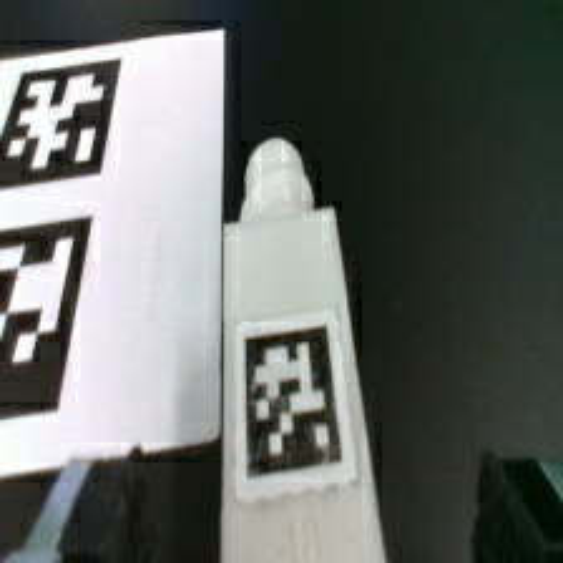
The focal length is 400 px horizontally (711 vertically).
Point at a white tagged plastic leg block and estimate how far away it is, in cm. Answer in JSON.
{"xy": [297, 478], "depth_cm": 8.2}
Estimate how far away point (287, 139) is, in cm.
16.9
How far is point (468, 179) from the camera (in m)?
0.157
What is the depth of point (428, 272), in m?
0.140
